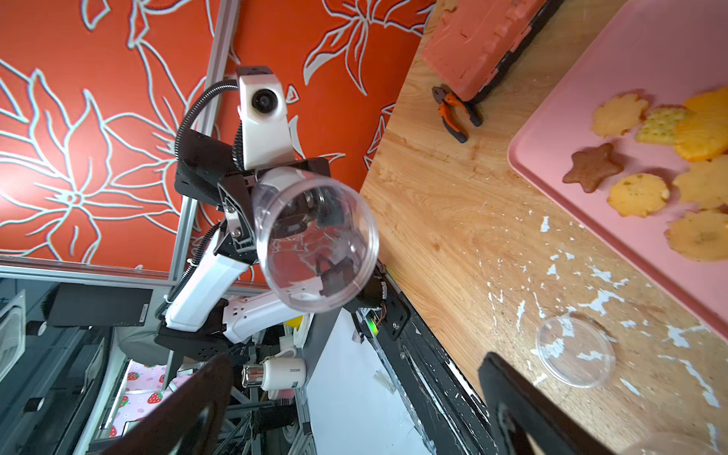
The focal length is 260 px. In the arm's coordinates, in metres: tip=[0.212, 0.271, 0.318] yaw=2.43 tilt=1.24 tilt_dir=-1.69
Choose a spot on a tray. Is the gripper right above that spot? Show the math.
Tray: at (658, 51)
Going straight down, the gripper lands at: (634, 360)
Offset right in the image ≈ 0.110 m
Offset up in the image ≈ 0.271 m
Image right, in the arm's axes = (cos(yaw), sin(yaw)) = (cos(2.43), sin(2.43)) = (-0.757, 0.653)
Image up, in the arm's axes = (-sin(yaw), cos(yaw)) = (-0.653, -0.757)
Move = offset right × image right + offset up × image up = 0.110 × (-0.757, 0.653) + 0.271 × (-0.653, -0.757) = (-0.260, -0.133) m
Goal = tip + move = (0.212, 0.271) + (-0.260, -0.133) = (-0.048, 0.138) m
Length of the move = √((-0.260)² + (-0.133)²) = 0.292 m
Lined up (within 0.02 m)? 0.292 ≥ 0.02, so no
